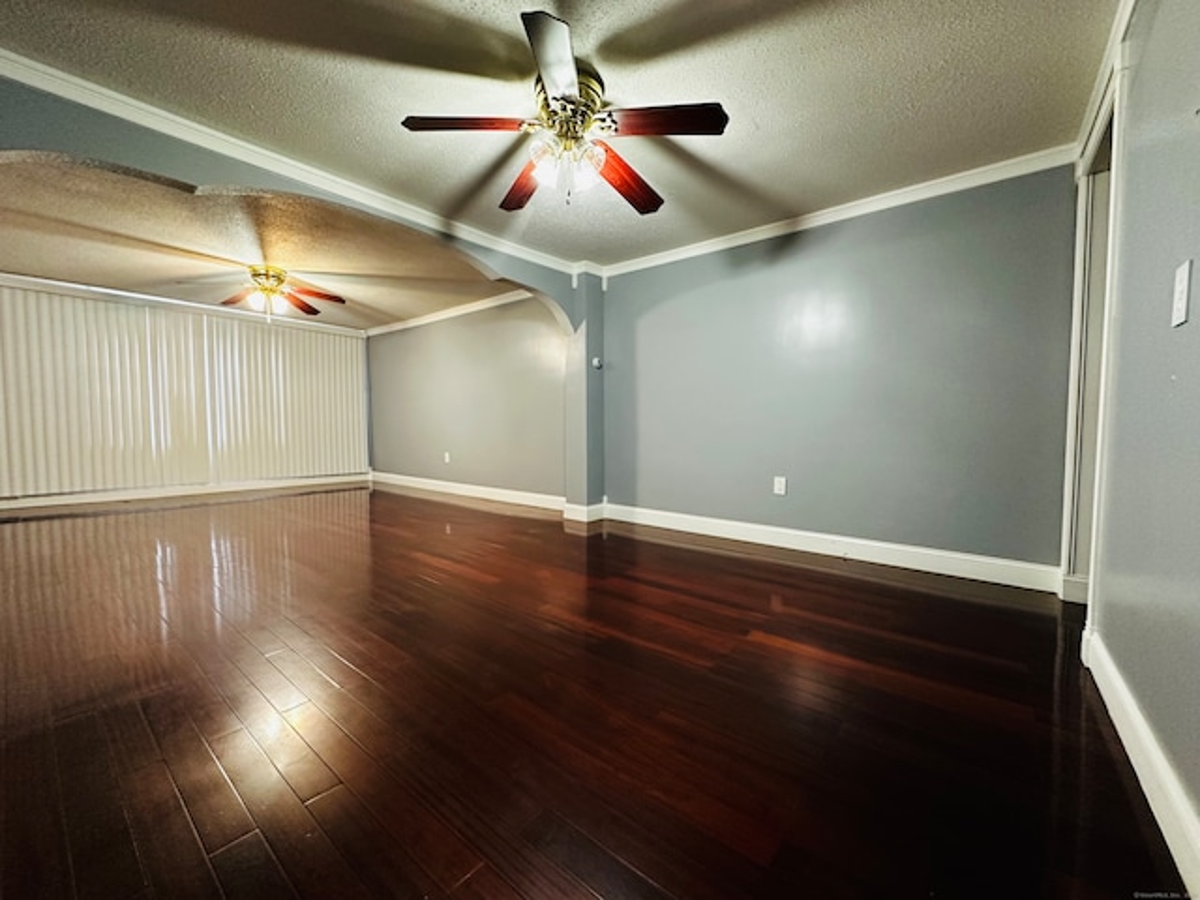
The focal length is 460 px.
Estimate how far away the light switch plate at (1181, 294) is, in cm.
106.3
